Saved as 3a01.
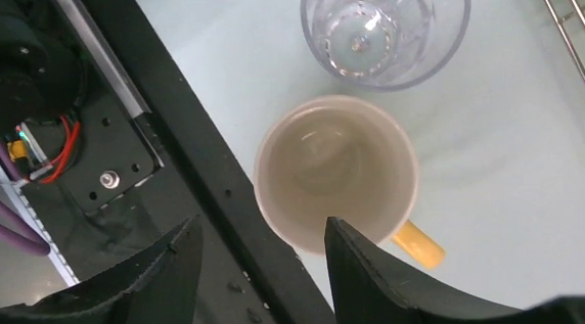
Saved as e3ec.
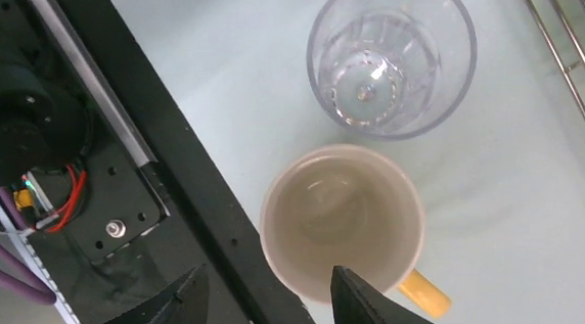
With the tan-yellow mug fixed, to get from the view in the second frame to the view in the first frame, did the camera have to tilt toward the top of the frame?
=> No
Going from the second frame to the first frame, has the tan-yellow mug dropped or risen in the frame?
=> Risen
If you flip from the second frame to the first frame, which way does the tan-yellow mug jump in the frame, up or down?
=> Up
